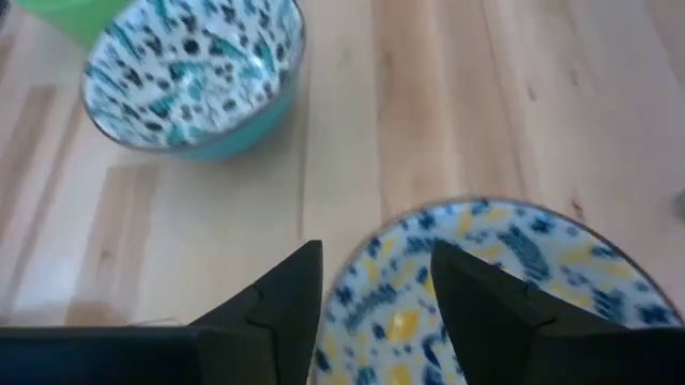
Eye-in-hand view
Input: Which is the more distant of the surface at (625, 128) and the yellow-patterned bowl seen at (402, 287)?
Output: the surface at (625, 128)
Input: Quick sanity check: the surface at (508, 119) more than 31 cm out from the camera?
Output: nope
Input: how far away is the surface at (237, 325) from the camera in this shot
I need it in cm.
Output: 5.8 cm
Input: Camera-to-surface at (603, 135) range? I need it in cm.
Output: 19.2 cm
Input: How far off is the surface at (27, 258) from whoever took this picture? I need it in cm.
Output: 20.8 cm
